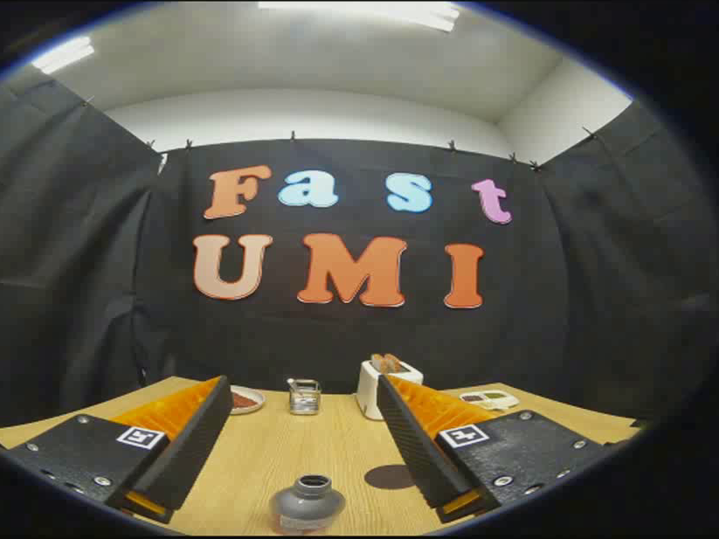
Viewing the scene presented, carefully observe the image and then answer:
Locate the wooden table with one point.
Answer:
(290,452)

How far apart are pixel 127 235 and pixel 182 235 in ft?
0.700

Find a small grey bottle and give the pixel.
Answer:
(307,504)

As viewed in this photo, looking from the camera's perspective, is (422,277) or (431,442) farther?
(422,277)

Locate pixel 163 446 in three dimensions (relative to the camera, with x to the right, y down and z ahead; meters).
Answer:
(-0.053, 0.060, 0.052)

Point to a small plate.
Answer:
(246,401)

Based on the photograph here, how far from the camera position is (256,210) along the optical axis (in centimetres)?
86.3

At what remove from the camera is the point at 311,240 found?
2.815ft

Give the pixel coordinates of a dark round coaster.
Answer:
[387, 477]

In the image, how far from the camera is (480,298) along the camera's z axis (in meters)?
0.873

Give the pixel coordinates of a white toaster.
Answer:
(372,390)

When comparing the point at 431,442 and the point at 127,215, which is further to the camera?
the point at 127,215

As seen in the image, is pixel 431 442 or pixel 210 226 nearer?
pixel 431 442

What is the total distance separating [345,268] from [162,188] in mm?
767

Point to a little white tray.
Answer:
(489, 399)

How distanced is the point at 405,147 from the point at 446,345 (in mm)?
795

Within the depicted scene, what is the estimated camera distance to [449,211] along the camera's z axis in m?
0.927

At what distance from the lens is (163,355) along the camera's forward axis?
0.746 m

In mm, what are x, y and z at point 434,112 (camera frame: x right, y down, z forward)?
(554, -1156, 1555)

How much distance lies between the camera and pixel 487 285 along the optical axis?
883mm

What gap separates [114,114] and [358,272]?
6.752ft

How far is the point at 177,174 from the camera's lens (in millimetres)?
864

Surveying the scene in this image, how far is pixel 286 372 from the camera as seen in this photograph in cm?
78.0
